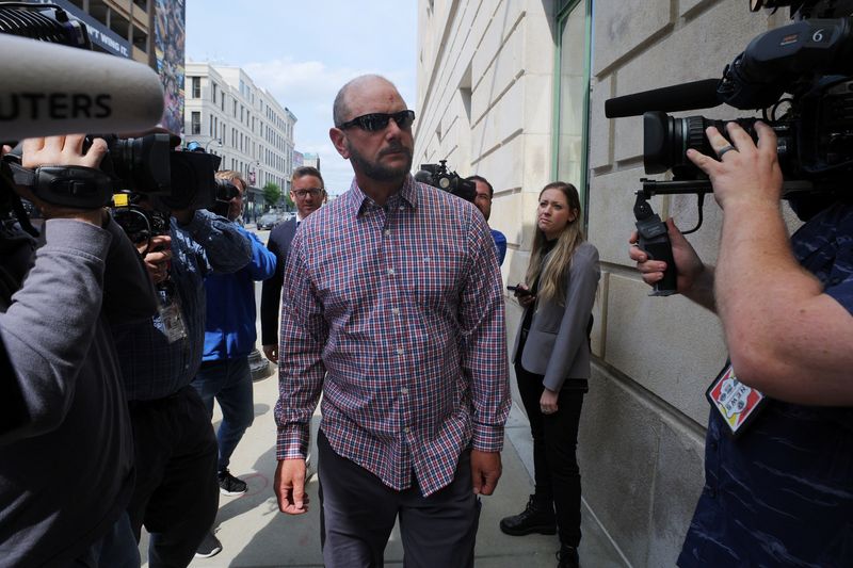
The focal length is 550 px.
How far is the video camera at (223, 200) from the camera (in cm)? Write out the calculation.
Opposite edges: (229, 180), (219, 215)
True span ≈ 21.2 cm
Span in the image = √((229 − 219)² + (215 − 180)²) = 36 px
Distance from the camera = focal length × true span ÷ span in the image = 550 × 21.2 ÷ 36 = 323.9 cm
